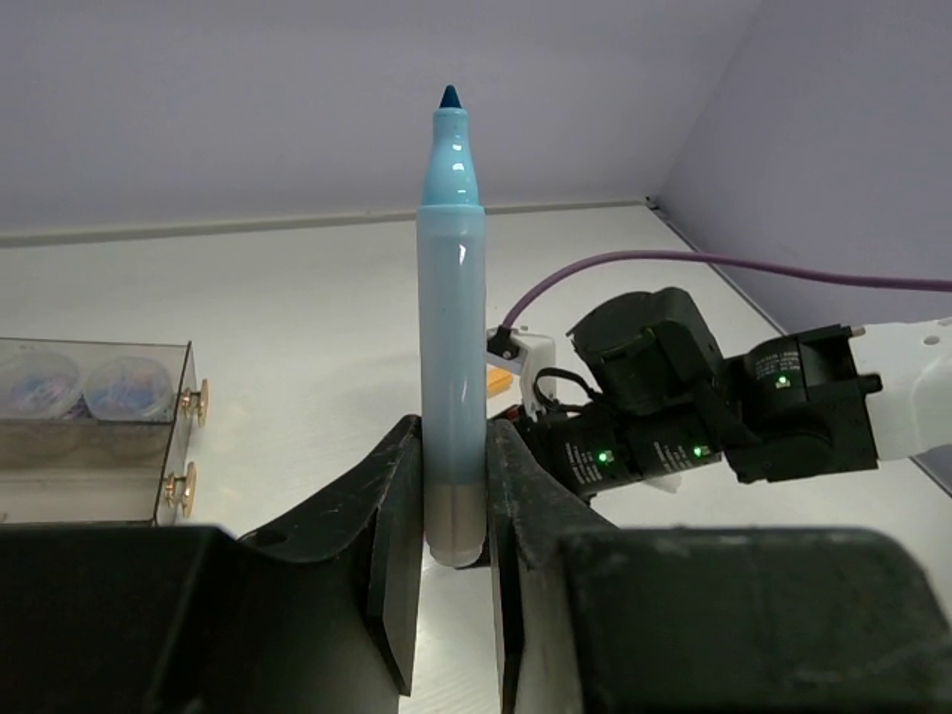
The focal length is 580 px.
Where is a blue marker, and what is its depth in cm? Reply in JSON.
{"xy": [451, 216], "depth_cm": 11.3}
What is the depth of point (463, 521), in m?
0.12
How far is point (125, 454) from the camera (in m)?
0.43
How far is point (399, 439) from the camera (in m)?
0.12
